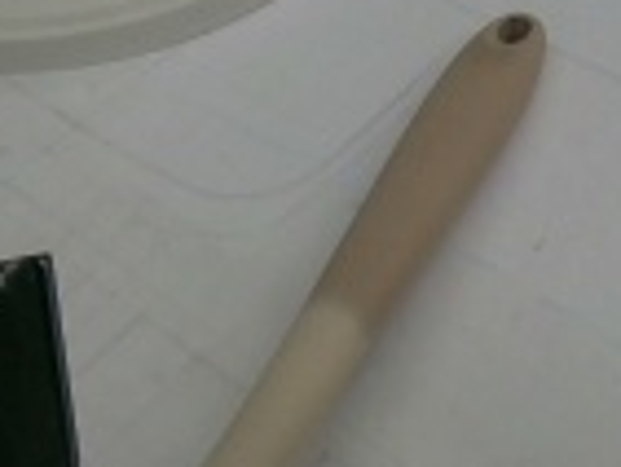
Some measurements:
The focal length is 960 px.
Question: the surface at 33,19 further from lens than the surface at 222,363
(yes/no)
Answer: Yes.

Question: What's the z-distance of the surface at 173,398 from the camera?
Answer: Around 21.6 centimeters.

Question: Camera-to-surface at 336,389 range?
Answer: Around 19.8 centimeters.

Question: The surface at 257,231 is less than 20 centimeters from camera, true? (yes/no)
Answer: No.

